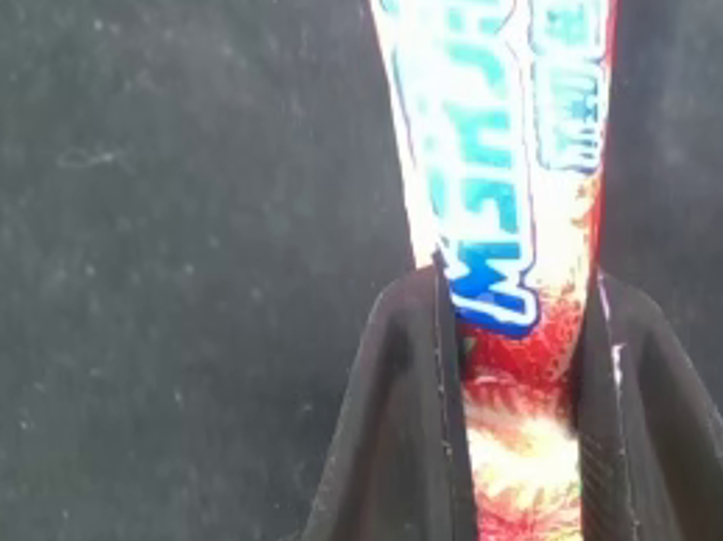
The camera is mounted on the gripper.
Depth to the point at [330, 9], please.
1. 11.2 cm
2. 22.7 cm
3. 5.6 cm
4. 2.8 cm
1
Depth to the point at [157, 255], please.
1. 12.4 cm
2. 26.1 cm
3. 5.9 cm
4. 54.9 cm
1
Depth to the point at [140, 249], please.
1. 12.4 cm
2. 7.7 cm
3. 19.7 cm
1
Depth to the point at [219, 227], please.
1. 24.3 cm
2. 12.2 cm
2
Depth to the point at [107, 414], please.
1. 13.3 cm
2. 7.0 cm
3. 3.7 cm
1
